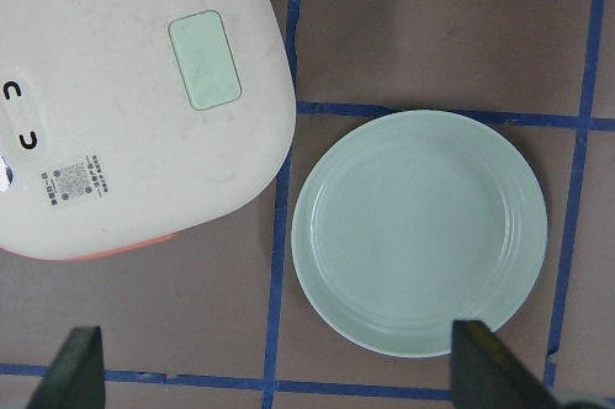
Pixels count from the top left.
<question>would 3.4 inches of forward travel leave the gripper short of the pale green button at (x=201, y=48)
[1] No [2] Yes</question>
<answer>2</answer>
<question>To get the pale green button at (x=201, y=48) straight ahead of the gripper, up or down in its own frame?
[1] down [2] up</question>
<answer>2</answer>
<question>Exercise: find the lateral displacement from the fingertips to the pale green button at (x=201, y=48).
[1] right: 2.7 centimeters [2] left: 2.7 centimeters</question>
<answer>2</answer>
